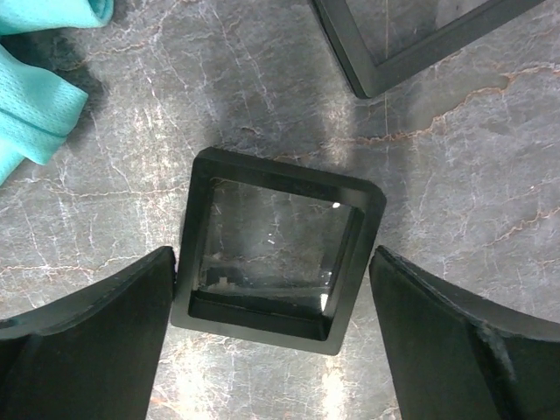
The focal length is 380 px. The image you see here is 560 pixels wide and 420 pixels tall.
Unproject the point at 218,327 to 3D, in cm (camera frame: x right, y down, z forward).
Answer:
(-2.5, 4.7, 15.1)

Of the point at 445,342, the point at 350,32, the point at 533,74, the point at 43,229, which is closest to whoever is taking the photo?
the point at 445,342

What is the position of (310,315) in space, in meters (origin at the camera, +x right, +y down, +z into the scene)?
(0.013, 0.046, 0.166)

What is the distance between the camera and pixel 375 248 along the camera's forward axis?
0.15 meters

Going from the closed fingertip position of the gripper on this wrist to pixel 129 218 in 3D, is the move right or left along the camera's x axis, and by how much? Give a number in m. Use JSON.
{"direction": "left", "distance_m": 0.060}

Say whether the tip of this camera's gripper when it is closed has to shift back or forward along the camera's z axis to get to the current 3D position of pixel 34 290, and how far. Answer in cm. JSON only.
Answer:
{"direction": "forward", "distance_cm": 2.0}

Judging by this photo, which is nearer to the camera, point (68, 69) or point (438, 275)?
point (68, 69)

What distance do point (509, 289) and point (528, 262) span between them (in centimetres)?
1.4

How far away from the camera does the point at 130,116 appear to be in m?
0.14

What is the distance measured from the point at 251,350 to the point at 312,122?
0.11 meters

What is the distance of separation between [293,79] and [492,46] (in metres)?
0.07

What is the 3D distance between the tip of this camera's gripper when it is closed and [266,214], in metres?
0.02

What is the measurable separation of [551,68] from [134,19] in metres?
0.15

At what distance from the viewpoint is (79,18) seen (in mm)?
117

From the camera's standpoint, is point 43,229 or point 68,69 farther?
point 43,229

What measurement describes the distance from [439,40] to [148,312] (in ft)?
0.40

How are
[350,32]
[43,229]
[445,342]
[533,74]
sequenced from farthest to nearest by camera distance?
[43,229]
[533,74]
[350,32]
[445,342]

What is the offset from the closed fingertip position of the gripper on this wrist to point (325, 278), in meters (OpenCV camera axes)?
(0.023, 0.013, 0.016)

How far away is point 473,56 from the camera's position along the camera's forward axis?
13.5 centimetres

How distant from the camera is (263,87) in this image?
139 mm

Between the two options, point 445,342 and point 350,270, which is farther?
point 350,270

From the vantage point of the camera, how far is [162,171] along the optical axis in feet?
0.49

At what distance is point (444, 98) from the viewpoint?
0.14 metres

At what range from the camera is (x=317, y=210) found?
0.509 feet

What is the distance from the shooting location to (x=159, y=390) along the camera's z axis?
18.9cm

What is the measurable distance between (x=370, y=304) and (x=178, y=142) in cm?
10.8

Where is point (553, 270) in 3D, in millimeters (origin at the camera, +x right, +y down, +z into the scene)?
(119, 26, 164)
